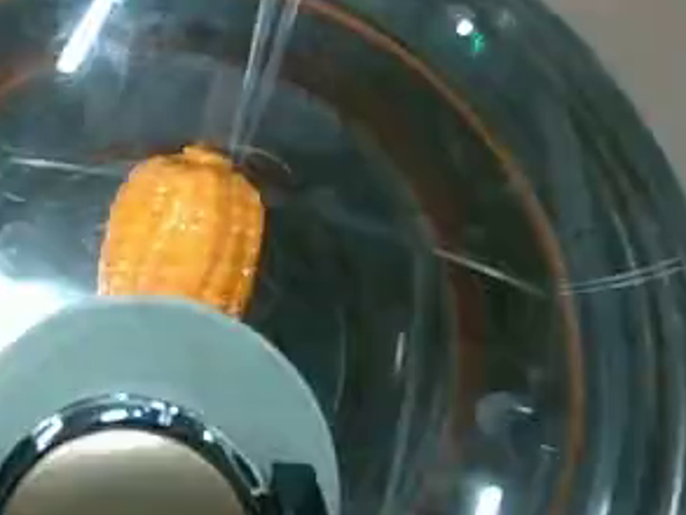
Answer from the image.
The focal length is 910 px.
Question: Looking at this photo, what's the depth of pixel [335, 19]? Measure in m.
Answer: 0.233

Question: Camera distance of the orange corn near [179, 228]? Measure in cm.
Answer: 25.8

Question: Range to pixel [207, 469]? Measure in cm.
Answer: 13.4

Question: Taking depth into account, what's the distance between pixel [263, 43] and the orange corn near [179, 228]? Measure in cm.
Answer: 5.8

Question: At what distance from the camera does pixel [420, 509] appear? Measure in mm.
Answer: 271

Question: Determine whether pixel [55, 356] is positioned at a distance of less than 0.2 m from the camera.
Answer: Yes

